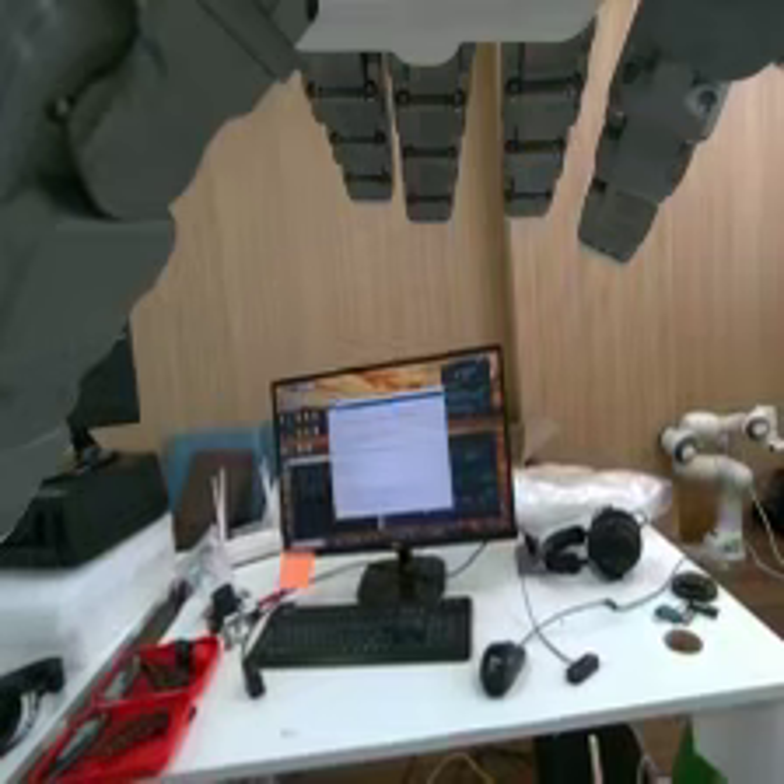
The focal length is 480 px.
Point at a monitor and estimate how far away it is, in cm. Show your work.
Location: (400, 460)
Endpoints: (281, 478), (508, 459)
Span in the image = √((508 - 281)² + (478 - 459)²) = 228 px
Physical span ≈ 51.7 cm
Distance = focal length · physical span / span in the image = 480 · 51.7 / 228 = 108.8 cm
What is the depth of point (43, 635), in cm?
97.3
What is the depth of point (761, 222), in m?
2.478
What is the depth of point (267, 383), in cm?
269.5
